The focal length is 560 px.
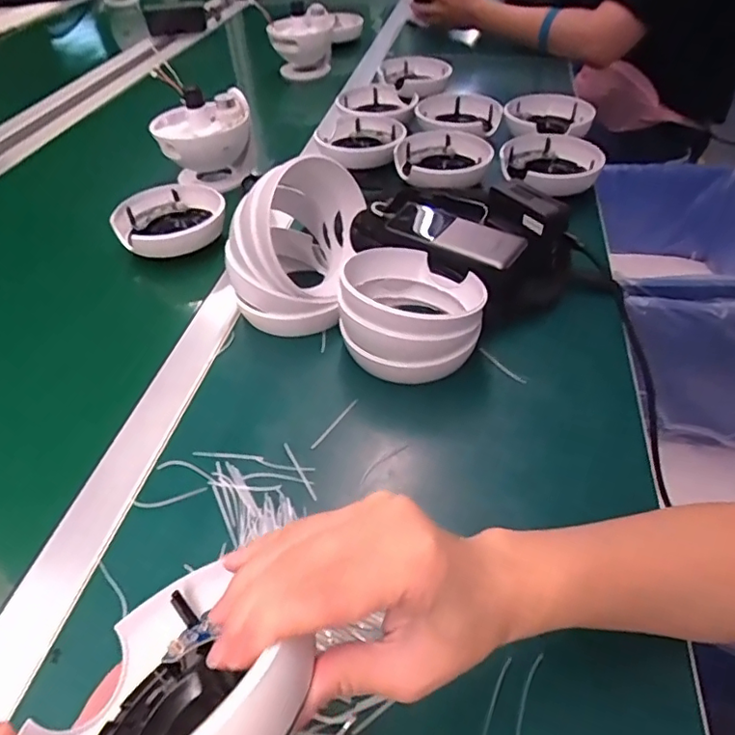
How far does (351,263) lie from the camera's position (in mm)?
485

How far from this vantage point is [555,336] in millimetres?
483

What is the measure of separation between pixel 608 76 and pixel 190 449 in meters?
1.284

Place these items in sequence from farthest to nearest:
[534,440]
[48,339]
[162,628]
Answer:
1. [48,339]
2. [534,440]
3. [162,628]

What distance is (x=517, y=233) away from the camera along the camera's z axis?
50.5cm

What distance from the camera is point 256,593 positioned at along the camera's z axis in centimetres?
19.3

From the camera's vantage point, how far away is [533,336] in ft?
1.572

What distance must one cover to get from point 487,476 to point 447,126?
50.4 cm

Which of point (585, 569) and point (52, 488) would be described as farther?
point (52, 488)

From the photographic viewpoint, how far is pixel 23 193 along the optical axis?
847mm

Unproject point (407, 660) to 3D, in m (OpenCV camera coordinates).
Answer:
(0.015, 0.107, 0.203)

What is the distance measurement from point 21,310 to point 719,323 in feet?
3.378

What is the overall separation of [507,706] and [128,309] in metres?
0.844

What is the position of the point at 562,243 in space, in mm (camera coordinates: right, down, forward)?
(180, -114, 513)

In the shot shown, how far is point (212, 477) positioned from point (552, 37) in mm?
1090

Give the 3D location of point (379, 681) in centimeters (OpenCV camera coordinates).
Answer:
(0.4, 11.3, 20.1)

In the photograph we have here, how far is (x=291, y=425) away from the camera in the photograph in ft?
1.362

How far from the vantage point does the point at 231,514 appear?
1.205ft

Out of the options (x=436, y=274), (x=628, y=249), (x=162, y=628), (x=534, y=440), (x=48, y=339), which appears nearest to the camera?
(x=162, y=628)

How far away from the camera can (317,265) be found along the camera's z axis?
0.557m

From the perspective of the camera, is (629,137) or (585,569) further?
(629,137)

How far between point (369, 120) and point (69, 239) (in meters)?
0.512

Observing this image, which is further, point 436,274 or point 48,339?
point 48,339
